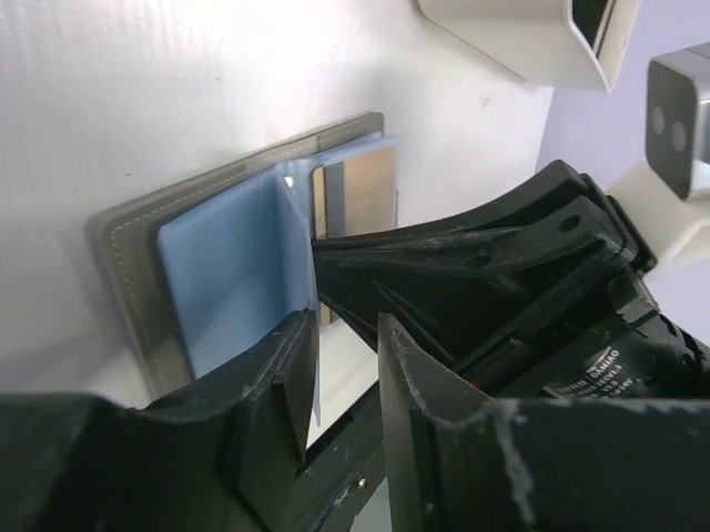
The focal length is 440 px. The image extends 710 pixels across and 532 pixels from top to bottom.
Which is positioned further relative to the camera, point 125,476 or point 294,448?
point 294,448

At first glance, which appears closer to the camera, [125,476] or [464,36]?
[125,476]

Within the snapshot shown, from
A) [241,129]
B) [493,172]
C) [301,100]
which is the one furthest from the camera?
[493,172]

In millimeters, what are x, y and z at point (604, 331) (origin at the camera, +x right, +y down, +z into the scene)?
(83, 21, 147)

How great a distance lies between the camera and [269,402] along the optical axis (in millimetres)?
78

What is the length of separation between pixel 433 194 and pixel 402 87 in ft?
0.333

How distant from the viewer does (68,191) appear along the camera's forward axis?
0.375 feet

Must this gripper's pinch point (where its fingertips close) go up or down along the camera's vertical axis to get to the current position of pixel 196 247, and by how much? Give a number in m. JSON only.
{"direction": "up", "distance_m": 0.024}

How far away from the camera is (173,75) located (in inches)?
5.10

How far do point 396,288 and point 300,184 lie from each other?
60mm

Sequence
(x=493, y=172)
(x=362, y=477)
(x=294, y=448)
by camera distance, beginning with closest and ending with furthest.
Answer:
(x=294, y=448) < (x=362, y=477) < (x=493, y=172)

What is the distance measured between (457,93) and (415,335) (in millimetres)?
207

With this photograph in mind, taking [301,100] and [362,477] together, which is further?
[362,477]

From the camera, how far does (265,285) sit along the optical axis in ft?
0.610

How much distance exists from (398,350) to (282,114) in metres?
0.114

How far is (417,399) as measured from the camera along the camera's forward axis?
0.243ft

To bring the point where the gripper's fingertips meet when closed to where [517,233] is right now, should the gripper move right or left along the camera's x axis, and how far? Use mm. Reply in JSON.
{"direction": "right", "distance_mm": 65}

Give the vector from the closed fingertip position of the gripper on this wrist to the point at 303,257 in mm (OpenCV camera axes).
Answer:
(-19, -21, 29)

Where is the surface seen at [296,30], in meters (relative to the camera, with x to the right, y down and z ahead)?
(-0.024, -0.092, 0.166)

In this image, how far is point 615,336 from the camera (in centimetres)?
14.6

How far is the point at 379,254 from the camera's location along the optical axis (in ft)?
0.593

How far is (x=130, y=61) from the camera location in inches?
4.64

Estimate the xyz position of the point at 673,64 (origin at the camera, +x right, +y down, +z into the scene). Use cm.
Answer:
(10.4, -6.8, 14.2)

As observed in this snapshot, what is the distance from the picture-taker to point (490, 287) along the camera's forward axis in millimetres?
166

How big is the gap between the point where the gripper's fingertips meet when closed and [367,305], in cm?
3.9

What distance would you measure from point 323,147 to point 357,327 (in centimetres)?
8.3

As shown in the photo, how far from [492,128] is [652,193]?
26.2cm
